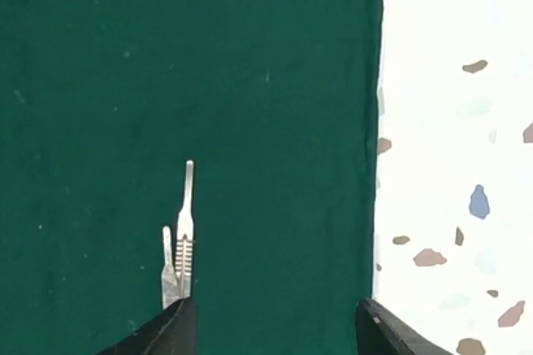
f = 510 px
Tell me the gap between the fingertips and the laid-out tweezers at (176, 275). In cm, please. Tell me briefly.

It measures 16.2 cm.

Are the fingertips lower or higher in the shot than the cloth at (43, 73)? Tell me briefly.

The fingertips are lower in the shot.

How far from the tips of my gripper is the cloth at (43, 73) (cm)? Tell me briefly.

Distance is 19.4 cm.

